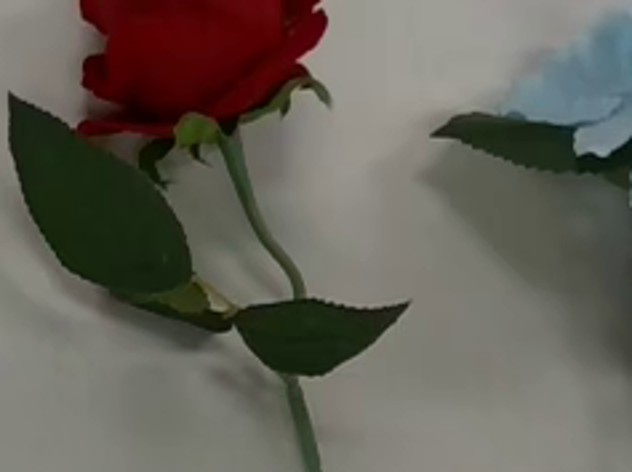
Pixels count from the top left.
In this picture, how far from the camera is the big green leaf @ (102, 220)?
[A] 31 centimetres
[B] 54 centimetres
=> [A]
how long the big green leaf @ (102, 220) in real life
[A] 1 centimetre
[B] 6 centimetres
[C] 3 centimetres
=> [B]
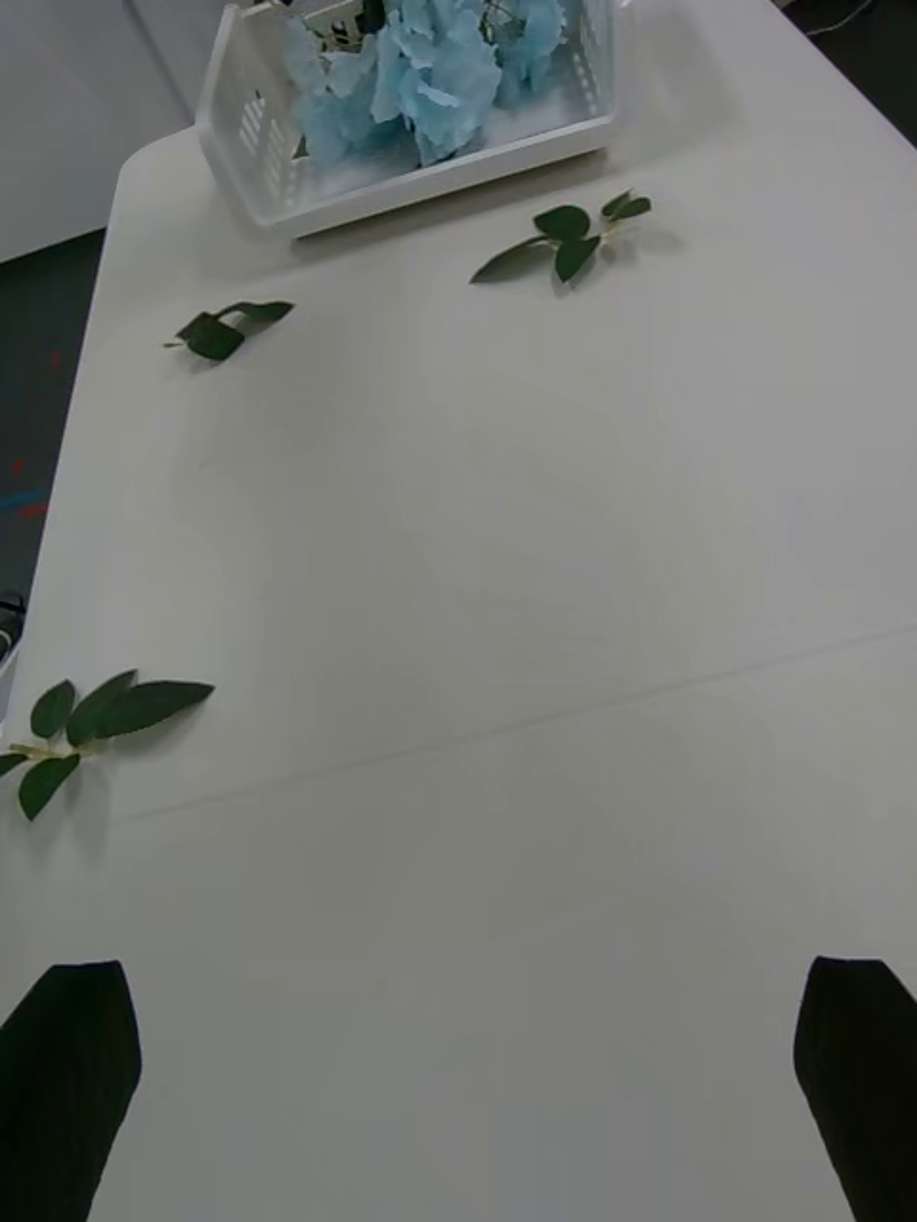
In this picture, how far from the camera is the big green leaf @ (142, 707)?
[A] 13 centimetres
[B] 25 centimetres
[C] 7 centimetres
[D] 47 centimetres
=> [D]
